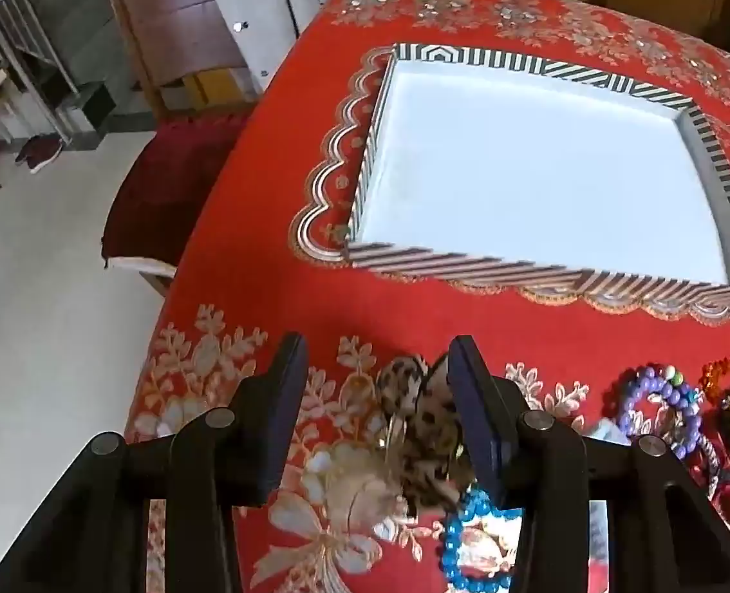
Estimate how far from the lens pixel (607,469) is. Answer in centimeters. 6.7 cm.
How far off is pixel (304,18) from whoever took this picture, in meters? 0.643 m.
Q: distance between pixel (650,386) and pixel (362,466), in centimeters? 16.6 cm.
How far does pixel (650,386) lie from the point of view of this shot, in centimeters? 18.0 cm.
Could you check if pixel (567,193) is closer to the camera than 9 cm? Nope.
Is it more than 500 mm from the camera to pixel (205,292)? Nope.
